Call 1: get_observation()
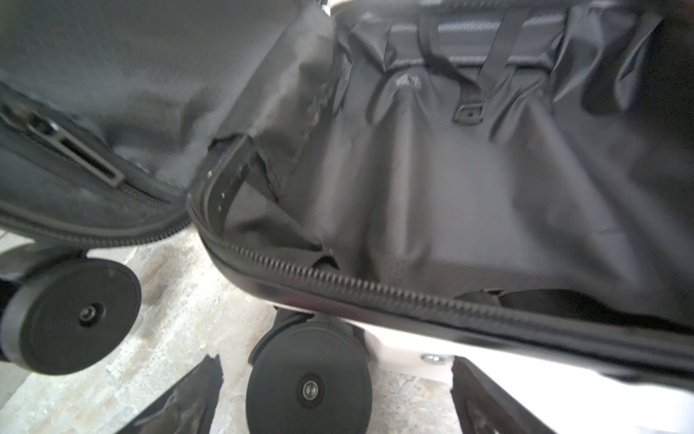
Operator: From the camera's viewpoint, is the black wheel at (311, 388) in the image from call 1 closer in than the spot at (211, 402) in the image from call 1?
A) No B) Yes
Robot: A) No
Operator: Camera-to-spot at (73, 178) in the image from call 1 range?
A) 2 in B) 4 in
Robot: B) 4 in
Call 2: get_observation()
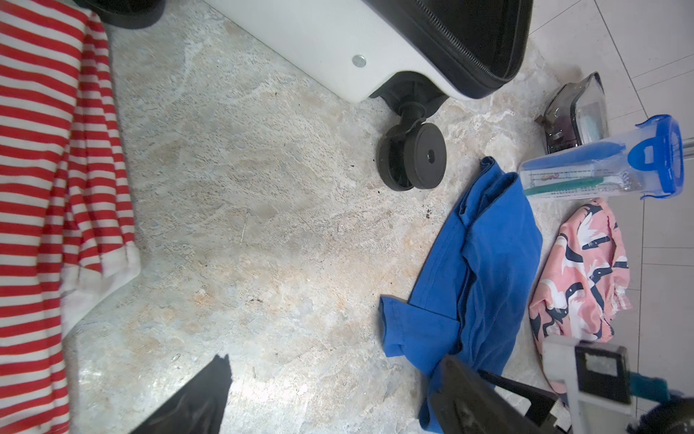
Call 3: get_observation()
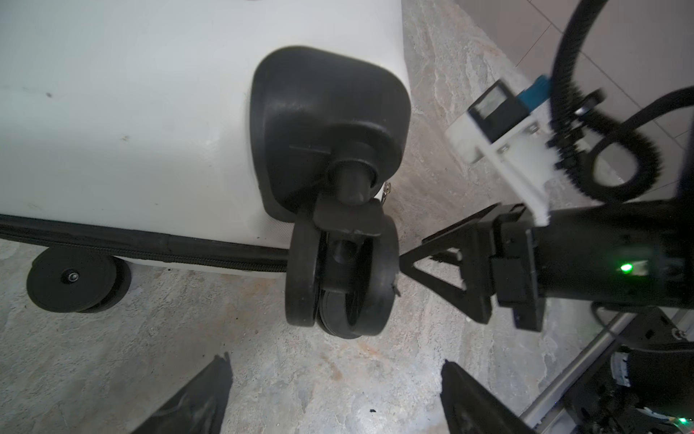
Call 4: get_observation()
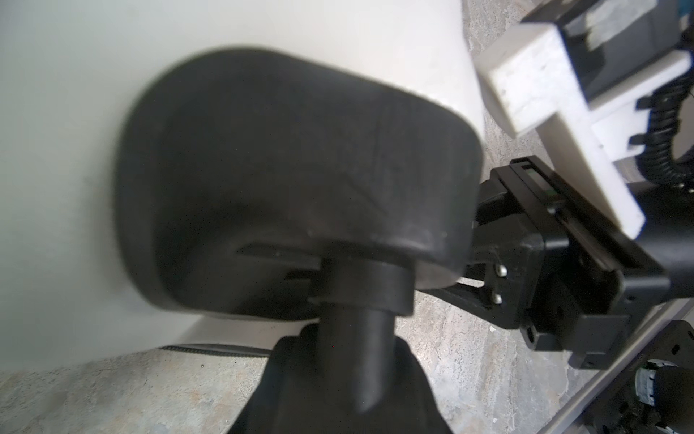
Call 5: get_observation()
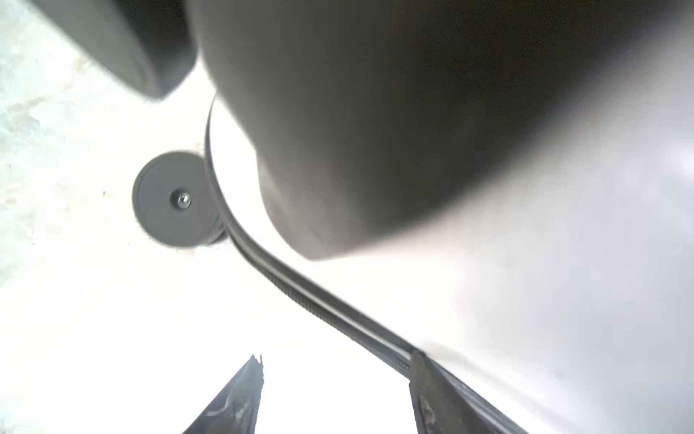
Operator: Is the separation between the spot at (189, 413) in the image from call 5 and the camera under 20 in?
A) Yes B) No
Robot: A) Yes
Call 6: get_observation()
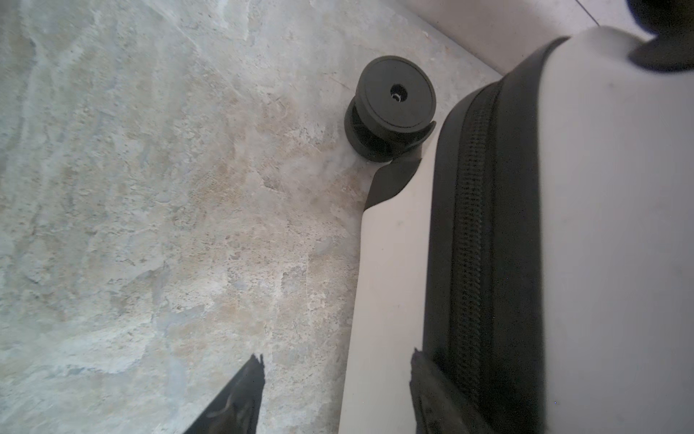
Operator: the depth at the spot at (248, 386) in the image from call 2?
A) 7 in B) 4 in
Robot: A) 7 in
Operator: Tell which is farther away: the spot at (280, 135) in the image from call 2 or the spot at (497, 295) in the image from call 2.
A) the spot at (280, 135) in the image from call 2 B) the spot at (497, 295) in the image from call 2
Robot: B) the spot at (497, 295) in the image from call 2
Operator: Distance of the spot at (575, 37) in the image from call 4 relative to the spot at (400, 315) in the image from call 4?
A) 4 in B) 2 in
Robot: A) 4 in
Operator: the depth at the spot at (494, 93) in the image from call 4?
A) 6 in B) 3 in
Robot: B) 3 in
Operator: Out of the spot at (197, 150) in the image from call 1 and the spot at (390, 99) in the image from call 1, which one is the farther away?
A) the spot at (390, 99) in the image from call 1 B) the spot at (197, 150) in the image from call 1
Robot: A) the spot at (390, 99) in the image from call 1
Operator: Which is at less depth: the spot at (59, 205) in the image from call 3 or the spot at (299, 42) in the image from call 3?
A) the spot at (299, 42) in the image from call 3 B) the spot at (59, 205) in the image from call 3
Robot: A) the spot at (299, 42) in the image from call 3
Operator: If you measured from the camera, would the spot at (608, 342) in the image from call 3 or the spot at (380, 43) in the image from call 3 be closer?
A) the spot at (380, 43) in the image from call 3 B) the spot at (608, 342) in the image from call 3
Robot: A) the spot at (380, 43) in the image from call 3
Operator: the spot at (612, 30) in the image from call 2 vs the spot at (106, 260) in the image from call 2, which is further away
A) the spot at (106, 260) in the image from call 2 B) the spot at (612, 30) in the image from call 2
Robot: B) the spot at (612, 30) in the image from call 2
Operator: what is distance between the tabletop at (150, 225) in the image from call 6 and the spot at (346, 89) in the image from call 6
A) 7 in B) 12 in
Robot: A) 7 in
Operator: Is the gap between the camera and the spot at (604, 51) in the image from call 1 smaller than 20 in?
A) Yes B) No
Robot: A) Yes
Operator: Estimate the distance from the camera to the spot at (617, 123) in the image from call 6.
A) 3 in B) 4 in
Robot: A) 3 in
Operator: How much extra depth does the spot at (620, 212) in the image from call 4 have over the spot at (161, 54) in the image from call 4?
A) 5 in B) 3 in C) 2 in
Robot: C) 2 in
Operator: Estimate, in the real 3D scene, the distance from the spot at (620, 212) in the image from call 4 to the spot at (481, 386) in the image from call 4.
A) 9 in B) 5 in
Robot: A) 9 in
